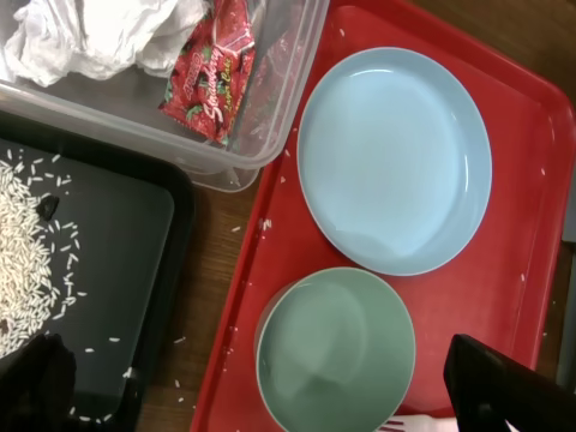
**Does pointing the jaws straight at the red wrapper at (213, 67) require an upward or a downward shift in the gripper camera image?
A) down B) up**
B

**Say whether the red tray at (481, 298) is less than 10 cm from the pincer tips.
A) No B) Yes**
A

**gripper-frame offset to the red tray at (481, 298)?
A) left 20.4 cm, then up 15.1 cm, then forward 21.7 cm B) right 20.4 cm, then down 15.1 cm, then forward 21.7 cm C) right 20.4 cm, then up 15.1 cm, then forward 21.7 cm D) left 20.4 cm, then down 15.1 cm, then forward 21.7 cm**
B

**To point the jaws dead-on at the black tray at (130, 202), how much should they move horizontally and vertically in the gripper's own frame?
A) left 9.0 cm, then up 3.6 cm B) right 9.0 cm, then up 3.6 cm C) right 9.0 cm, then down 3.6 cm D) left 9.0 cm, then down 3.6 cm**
D

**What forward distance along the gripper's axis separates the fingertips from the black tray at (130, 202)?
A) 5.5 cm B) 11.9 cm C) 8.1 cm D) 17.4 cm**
D

